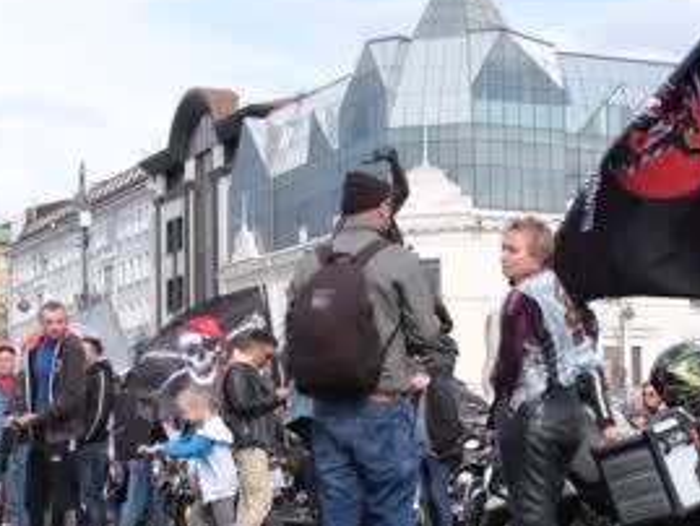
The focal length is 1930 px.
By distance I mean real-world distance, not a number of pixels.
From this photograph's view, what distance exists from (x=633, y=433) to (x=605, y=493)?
292 mm

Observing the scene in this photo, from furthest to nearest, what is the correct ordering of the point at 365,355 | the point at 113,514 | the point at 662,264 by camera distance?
the point at 113,514 → the point at 662,264 → the point at 365,355

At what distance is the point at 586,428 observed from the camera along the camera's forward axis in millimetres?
8015

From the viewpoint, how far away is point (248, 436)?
12.4m

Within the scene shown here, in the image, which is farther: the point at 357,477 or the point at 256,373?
the point at 256,373

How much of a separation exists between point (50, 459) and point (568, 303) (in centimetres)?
589

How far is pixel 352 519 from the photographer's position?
295 inches

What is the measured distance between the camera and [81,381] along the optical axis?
1312cm

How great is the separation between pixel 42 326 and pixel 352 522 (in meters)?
6.19

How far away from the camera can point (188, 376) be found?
1756 centimetres

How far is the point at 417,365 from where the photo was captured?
866 cm

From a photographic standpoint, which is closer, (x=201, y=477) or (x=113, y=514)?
(x=201, y=477)

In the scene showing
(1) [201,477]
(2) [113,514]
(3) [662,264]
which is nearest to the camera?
(3) [662,264]

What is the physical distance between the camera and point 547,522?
7701mm

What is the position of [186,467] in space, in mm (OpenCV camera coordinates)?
(-1297, 1618, 15300)

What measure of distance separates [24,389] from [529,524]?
6.40 metres

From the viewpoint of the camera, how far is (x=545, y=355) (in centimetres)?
779

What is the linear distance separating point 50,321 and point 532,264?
6.02 metres

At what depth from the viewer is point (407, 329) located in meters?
7.69

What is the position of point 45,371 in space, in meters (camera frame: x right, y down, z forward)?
(-2.06, 0.73, 13.16)

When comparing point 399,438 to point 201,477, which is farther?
point 201,477

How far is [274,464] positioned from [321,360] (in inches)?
367

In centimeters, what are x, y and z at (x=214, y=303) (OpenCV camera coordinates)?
(-130, 39, 1861)
